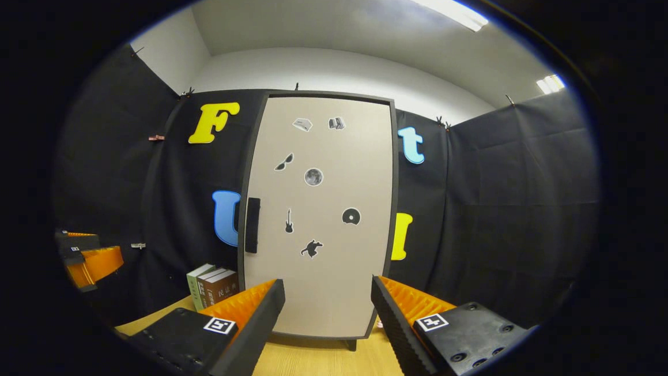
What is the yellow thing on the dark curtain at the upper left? It is a large yellow letter F.
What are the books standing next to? The books are next to the lower left side of the tall beige panel.
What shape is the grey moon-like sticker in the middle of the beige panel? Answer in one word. Round
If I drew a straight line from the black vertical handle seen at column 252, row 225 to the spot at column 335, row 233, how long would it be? I'd say 0.201 meters.
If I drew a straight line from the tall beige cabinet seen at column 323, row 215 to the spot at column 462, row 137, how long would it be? I'd say 1.111 meters.
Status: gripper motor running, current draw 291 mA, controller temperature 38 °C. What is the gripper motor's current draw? 291 mA
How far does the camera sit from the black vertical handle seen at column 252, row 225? About 0.400 meters.
